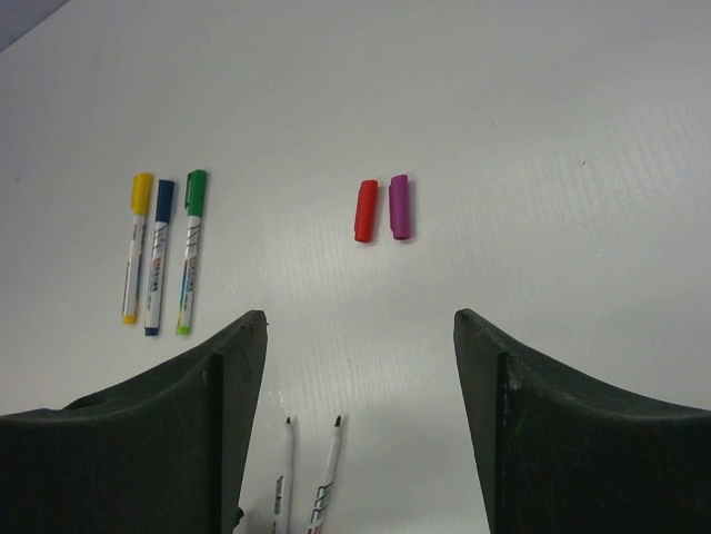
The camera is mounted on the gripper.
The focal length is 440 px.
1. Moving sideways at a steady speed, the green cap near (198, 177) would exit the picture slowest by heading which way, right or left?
right
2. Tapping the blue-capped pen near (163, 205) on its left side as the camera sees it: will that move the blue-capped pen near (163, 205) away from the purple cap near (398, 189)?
no
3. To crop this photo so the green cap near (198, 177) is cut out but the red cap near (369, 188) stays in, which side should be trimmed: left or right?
left
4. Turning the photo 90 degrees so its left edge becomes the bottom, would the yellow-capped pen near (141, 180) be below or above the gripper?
below
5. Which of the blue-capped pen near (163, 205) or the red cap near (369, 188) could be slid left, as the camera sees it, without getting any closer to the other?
the blue-capped pen
